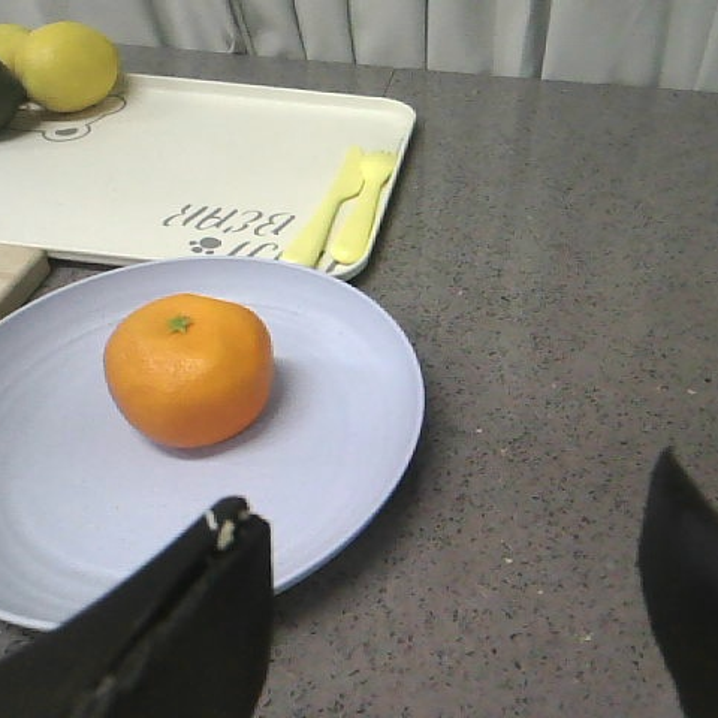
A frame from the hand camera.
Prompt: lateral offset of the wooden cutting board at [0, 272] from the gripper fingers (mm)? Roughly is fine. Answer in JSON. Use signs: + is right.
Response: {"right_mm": -258}

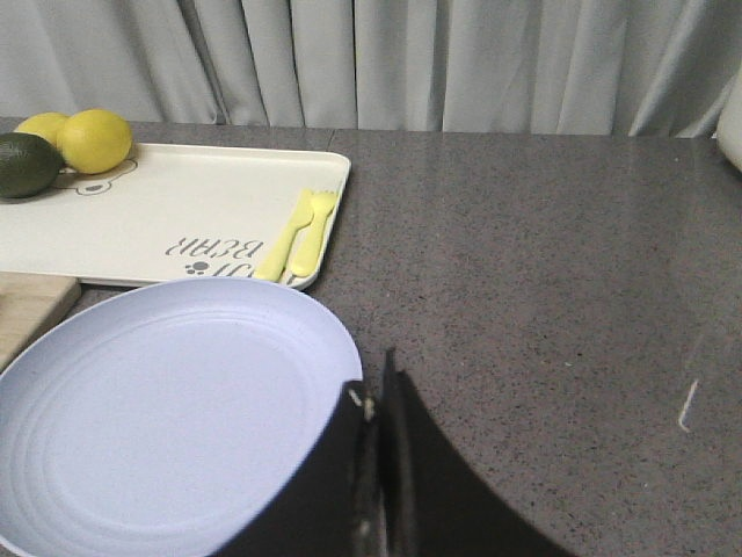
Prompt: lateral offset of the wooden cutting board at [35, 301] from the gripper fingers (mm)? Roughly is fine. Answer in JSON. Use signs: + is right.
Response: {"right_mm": -263}

